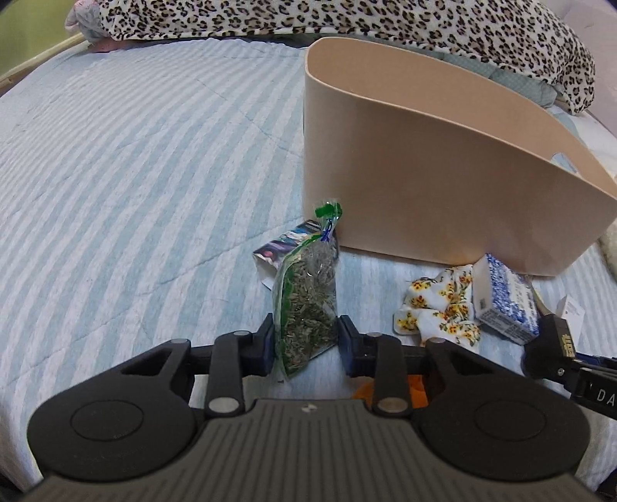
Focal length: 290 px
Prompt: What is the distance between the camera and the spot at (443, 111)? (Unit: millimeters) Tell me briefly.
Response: The spot at (443, 111) lies at roughly 276 mm from the camera.

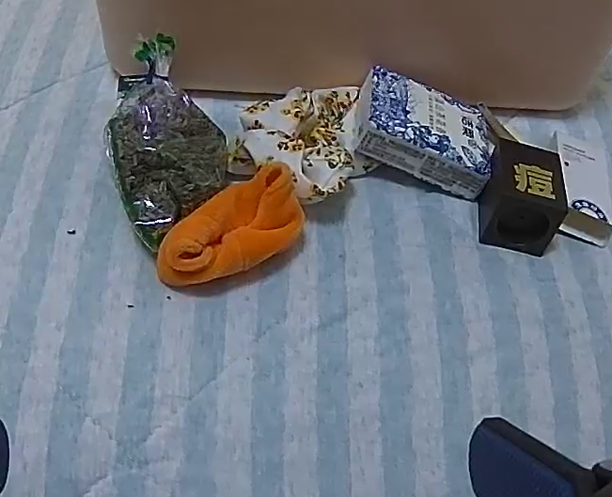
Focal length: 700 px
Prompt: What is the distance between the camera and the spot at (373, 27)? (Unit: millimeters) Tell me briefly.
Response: The spot at (373, 27) lies at roughly 320 mm from the camera.

